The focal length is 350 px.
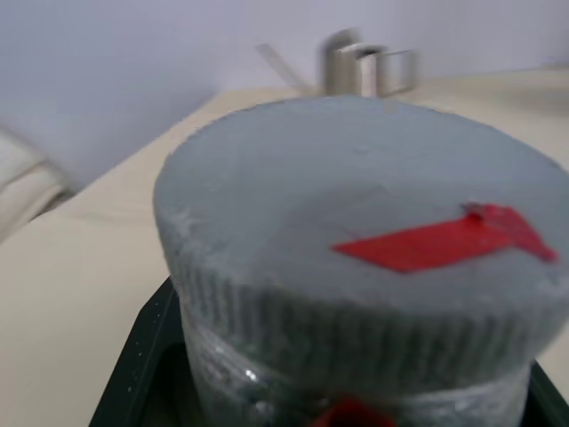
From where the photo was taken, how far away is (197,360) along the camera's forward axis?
61 millimetres

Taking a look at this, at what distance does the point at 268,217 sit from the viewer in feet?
0.189

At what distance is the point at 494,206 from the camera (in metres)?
0.060

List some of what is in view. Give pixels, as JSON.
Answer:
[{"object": "ribbed grey lid", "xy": [356, 230]}]

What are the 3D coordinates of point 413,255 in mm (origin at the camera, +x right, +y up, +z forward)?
(20, -6, 53)

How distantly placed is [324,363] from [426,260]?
22 mm

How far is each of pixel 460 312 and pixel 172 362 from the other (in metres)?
0.049

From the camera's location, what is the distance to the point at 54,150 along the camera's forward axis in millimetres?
803

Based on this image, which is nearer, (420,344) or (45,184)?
(420,344)

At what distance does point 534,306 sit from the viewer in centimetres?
5.2

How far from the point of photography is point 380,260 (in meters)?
0.053

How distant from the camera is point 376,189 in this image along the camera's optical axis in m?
0.062

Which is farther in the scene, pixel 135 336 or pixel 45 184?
pixel 45 184

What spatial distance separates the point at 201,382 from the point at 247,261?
2.7 centimetres

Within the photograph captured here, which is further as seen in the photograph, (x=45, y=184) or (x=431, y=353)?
(x=45, y=184)

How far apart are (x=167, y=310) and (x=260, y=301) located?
2.7cm

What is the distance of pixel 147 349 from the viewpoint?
6.2 centimetres

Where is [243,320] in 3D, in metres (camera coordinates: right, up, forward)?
(-0.006, -0.016, 0.054)
